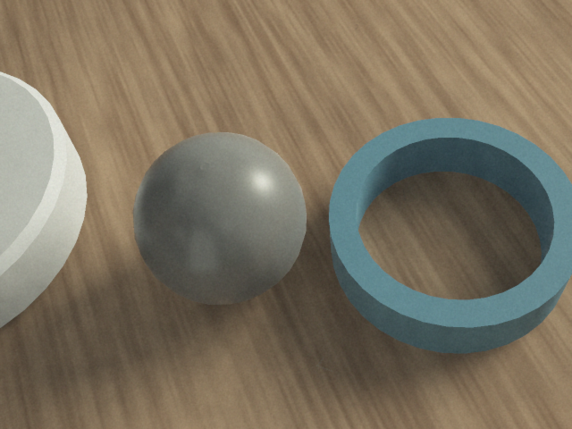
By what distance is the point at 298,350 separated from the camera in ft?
0.928

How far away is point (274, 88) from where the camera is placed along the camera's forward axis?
0.360 m

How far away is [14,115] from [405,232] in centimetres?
17.8

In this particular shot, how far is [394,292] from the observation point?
26.6cm

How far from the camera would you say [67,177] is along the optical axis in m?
0.305

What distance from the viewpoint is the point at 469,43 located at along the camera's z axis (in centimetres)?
36.5

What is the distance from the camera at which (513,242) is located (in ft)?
0.986

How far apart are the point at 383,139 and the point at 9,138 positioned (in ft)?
0.527

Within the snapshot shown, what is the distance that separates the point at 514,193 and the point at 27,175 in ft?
0.675

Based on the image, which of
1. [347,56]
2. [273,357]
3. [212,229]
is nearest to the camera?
[212,229]

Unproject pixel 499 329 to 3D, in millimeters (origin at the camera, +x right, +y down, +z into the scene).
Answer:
(77, 41, 261)

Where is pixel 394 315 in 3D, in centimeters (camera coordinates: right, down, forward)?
(4.0, 3.7, 26.6)

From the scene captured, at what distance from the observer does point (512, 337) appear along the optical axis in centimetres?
27.2

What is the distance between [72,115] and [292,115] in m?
0.111

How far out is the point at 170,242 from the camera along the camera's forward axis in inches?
9.90

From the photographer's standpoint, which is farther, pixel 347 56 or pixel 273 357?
pixel 347 56

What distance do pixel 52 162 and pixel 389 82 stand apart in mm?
164

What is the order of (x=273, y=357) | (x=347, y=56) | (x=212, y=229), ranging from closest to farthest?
1. (x=212, y=229)
2. (x=273, y=357)
3. (x=347, y=56)

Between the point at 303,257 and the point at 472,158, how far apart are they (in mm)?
85

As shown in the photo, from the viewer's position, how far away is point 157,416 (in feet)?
0.896

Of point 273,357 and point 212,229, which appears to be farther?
point 273,357

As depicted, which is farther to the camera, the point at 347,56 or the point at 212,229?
the point at 347,56

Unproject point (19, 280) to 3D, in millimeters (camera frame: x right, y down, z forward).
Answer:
(-106, 26, 287)
